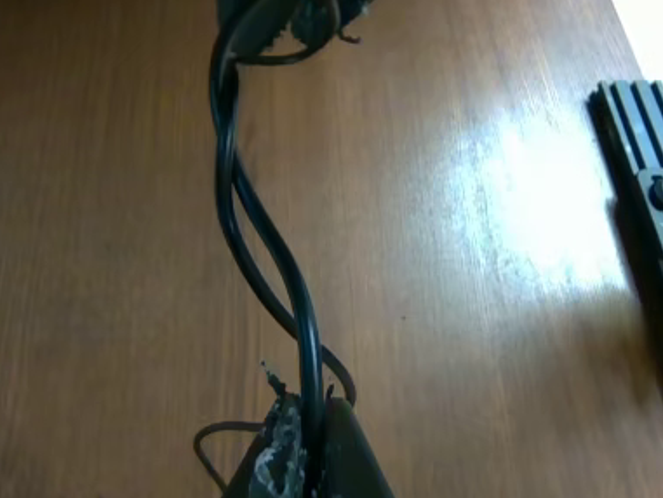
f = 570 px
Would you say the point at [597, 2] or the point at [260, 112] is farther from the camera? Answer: The point at [597, 2], I'd say.
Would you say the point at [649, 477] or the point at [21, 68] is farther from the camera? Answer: The point at [21, 68] sits farther back.
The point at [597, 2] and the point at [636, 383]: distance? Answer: Estimated: 40.0 centimetres.
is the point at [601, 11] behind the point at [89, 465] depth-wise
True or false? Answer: true
